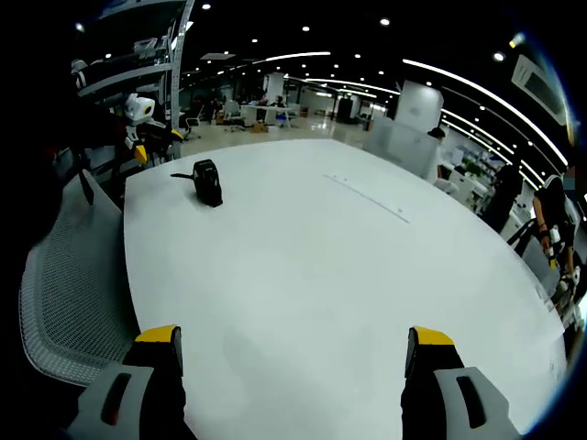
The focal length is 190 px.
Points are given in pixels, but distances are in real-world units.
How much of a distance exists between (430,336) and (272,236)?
0.909ft

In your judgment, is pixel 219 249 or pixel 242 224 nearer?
pixel 219 249

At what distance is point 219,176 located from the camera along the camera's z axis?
470mm

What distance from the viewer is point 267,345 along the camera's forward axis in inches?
7.46

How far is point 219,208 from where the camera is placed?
1.198 feet

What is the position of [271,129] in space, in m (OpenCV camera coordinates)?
(-0.533, -2.335, 3.976)

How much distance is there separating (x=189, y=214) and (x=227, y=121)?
4.971 meters

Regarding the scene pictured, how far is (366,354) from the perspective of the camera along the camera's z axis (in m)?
0.190

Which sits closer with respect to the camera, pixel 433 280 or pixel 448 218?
pixel 433 280

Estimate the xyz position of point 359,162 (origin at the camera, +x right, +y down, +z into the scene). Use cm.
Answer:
(26.1, -28.4, 73.1)

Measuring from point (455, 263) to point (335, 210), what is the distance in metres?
0.324

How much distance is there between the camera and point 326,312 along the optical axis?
0.232 metres

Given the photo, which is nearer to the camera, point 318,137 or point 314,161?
point 314,161

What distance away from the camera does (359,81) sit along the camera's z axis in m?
4.336

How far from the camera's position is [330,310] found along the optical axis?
0.235 metres

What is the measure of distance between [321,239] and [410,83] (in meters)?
5.304

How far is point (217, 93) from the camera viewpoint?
4170mm

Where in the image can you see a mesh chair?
(74, 302)
